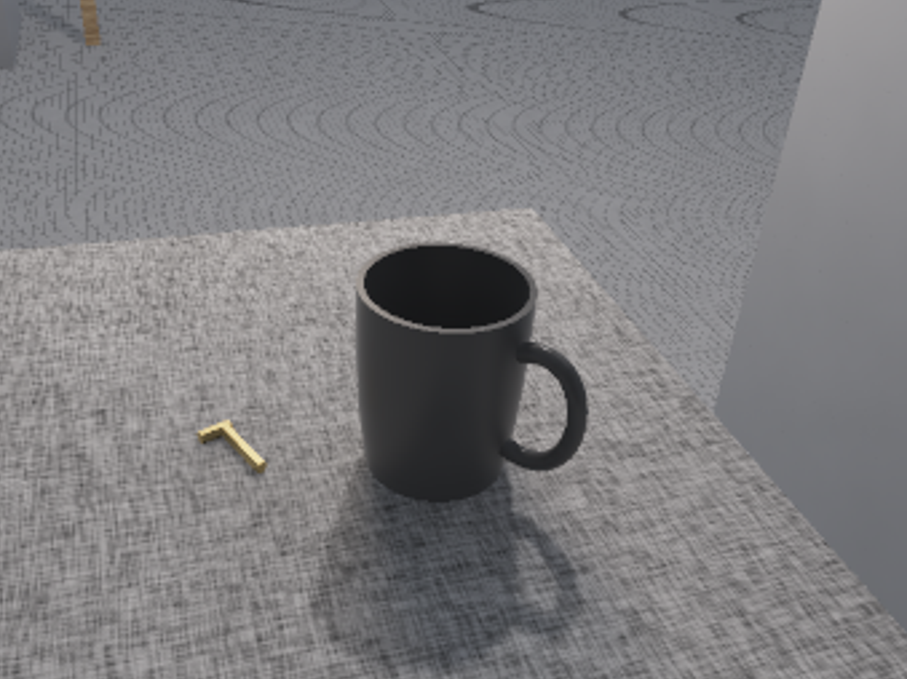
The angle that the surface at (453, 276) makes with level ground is 90°.
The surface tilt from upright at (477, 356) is 0°.
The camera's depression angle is 33°.
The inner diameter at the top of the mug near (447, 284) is 7.8 cm.
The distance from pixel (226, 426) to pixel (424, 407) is 12.6 cm.
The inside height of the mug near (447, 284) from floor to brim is 9.8 cm.
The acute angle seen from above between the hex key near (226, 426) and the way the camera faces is 42°.
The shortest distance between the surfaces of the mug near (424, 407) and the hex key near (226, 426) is 4.9 cm.
